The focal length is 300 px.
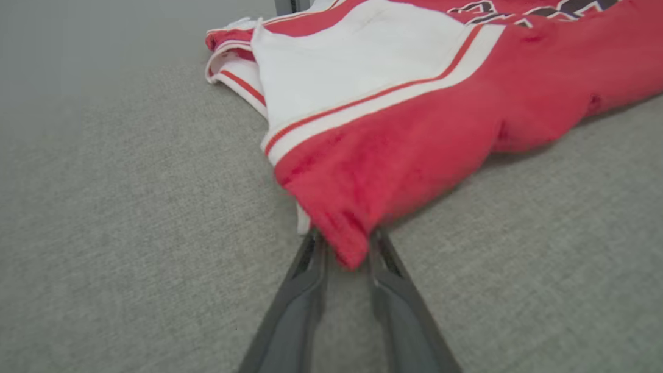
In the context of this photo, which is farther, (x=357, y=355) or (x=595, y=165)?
(x=595, y=165)

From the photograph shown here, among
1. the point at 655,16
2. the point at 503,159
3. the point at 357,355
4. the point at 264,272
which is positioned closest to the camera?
the point at 357,355

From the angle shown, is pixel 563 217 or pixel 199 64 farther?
pixel 199 64

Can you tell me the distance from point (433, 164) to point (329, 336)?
0.221 ft

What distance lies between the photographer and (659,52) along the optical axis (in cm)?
15.0

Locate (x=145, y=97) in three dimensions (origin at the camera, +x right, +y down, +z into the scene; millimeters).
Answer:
(-116, -56, 198)

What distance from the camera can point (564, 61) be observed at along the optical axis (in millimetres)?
152

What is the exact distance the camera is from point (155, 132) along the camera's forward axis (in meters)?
0.17

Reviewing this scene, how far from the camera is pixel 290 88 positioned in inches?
5.85

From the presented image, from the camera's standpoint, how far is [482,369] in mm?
77

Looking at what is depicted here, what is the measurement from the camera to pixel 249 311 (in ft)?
0.31

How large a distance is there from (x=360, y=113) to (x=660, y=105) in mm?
165

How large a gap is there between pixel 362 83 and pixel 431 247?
8.5cm

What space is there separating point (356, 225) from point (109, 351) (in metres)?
0.09

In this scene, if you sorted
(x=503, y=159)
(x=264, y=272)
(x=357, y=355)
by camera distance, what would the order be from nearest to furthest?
(x=357, y=355) < (x=264, y=272) < (x=503, y=159)

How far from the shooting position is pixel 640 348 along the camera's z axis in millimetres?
75

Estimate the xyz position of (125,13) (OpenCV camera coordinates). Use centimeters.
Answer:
(-31.1, -26.2, 48.0)

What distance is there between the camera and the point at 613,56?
0.498 feet

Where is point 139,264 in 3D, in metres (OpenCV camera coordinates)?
(-0.070, 0.029, 0.111)

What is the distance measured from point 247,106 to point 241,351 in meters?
0.13

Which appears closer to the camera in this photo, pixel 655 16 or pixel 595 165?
pixel 595 165

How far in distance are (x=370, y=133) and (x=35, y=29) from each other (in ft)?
1.93

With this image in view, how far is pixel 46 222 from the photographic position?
0.13 meters
